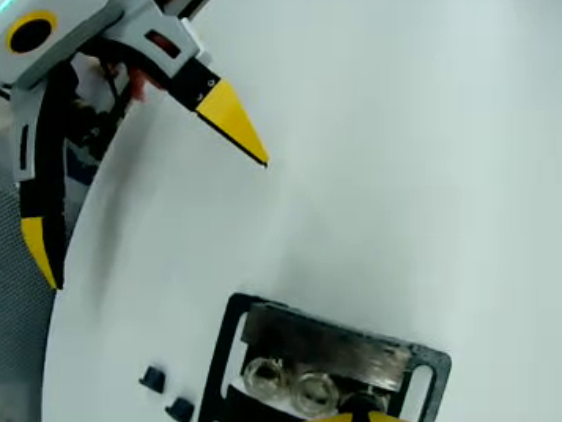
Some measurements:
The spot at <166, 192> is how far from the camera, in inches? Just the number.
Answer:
9.8
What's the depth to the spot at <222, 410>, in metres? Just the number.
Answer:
0.178
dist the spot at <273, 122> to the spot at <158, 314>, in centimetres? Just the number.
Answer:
15.9
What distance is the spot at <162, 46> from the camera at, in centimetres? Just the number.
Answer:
15.7
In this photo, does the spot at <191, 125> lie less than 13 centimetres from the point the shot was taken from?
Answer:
No
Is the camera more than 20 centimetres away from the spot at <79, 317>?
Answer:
Yes
